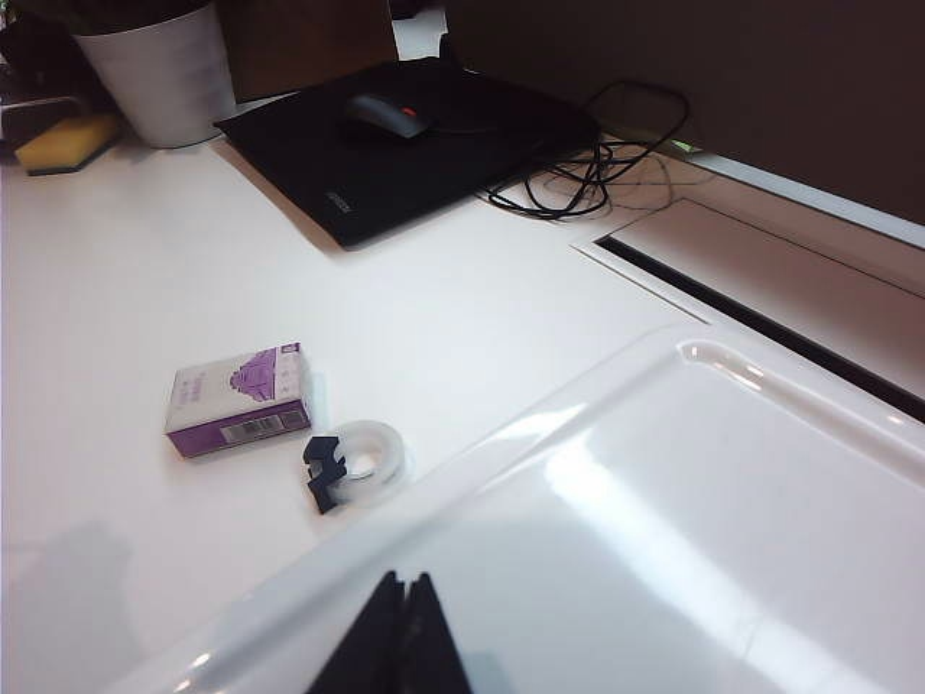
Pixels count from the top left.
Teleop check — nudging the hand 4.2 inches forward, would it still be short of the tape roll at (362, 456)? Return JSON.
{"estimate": true}
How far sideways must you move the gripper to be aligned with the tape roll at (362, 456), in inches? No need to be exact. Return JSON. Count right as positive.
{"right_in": -2}
